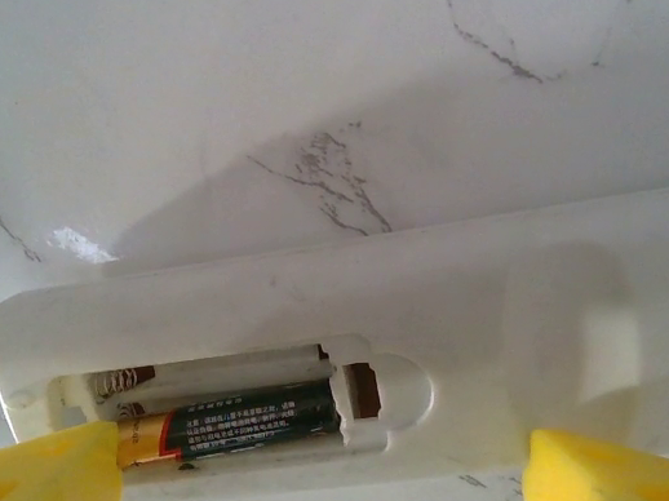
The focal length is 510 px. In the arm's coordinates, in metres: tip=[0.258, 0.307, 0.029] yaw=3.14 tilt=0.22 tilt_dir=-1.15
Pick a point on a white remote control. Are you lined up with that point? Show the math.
White remote control: pixel (452, 291)
Going straight down, the gripper lands at: (326, 447)
Offset right in the image ≈ 0.021 m
Offset up in the image ≈ 0.031 m
Image right, in the arm's axes = (cos(yaw), sin(yaw)) = (cos(3.14), sin(3.14)) = (-1.000, 0.002)
Image up, in the arm's axes = (-sin(yaw), cos(yaw)) = (-0.002, -1.000)
Move = offset right × image right + offset up × image up = 0.021 × (-1.000, 0.002) + 0.031 × (-0.002, -1.000) = (-0.021, -0.031) m
New position = tip + move = (0.258, 0.307) + (-0.021, -0.031) = (0.237, 0.276) m
Length of the move = √((-0.021)² + (-0.031)²) = 0.037 m
Lined up (within 0.02 m)? 0.037 ≥ 0.02, so no
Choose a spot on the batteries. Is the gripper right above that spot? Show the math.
Batteries: pixel (233, 422)
Going straight down, the gripper lands at: (326, 447)
Offset right in the image ≈ -0.018 m
Offset up in the image ≈ 0.004 m
Image right, in the arm's axes = (cos(yaw), sin(yaw)) = (cos(3.14), sin(3.14)) = (-1.000, 0.002)
Image up, in the arm's axes = (-sin(yaw), cos(yaw)) = (-0.002, -1.000)
Move = offset right × image right + offset up × image up = -0.018 × (-1.000, 0.002) + 0.004 × (-0.002, -1.000) = (0.018, -0.004) m
New position = tip + move = (0.258, 0.307) + (0.018, -0.004) = (0.276, 0.303) m
Length of the move = √(0.018² + (-0.004)²) = 0.018 m
Lined up (within 0.02 m)? 0.018 < 0.02, so yes
